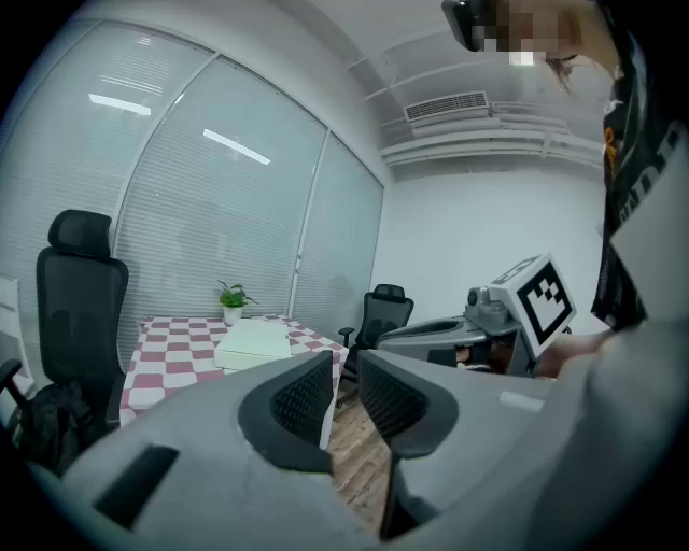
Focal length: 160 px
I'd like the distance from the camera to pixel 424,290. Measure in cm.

roughly 173.9 cm

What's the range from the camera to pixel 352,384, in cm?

roughly 150.2 cm

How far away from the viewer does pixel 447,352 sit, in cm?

roughly 11.7 cm

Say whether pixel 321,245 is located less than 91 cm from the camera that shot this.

nope

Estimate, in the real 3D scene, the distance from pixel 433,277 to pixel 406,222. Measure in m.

roughly 0.772 m

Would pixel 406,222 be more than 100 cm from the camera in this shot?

yep

